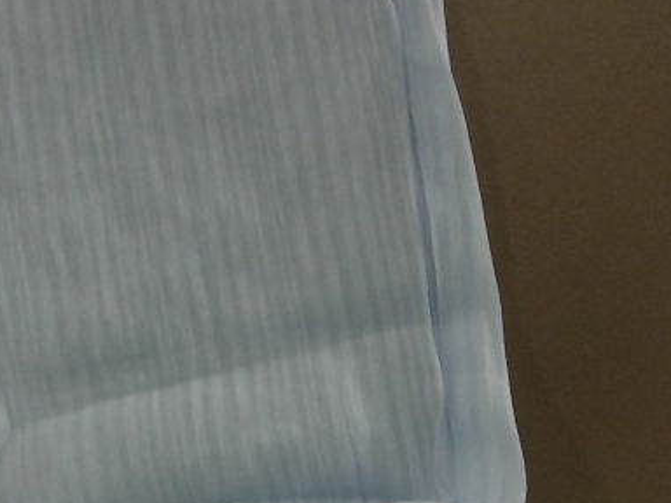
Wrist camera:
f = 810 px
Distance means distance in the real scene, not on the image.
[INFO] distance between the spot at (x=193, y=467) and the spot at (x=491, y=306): 8 cm
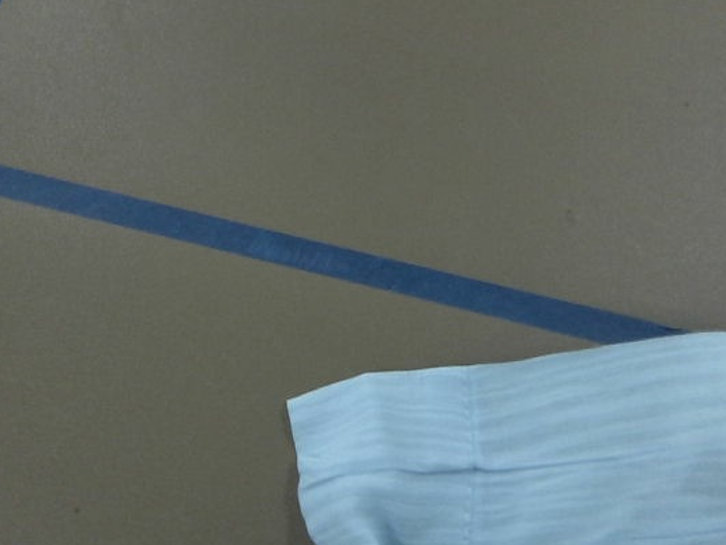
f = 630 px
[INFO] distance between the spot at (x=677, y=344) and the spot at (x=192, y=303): 13 cm
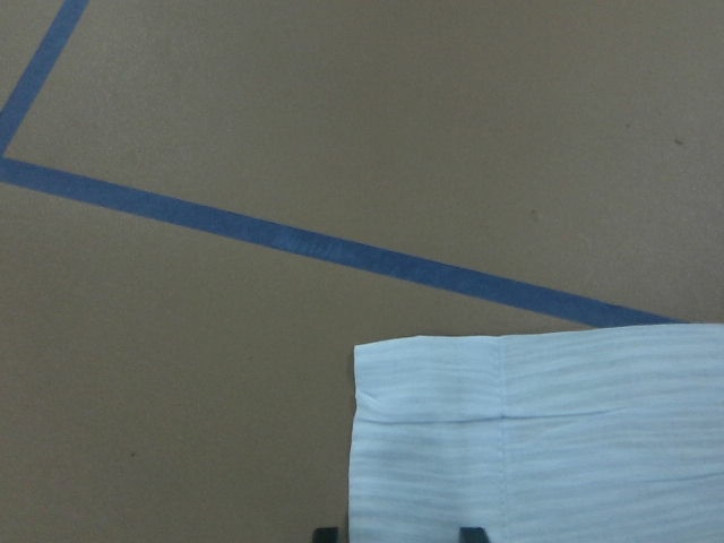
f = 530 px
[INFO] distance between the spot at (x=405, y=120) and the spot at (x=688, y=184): 11 cm
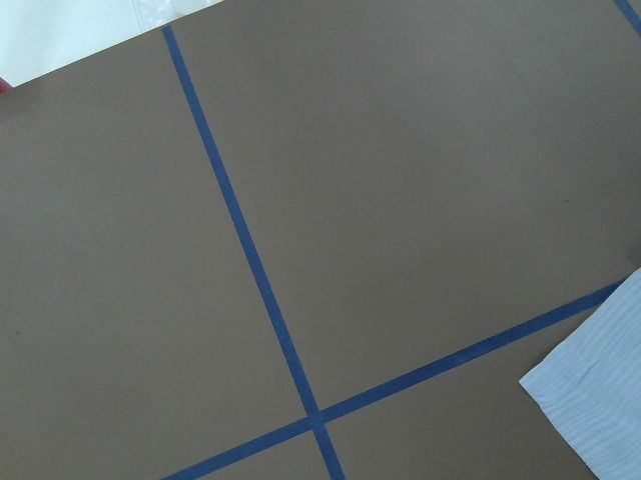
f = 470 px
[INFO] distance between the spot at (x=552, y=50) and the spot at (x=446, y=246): 21 cm
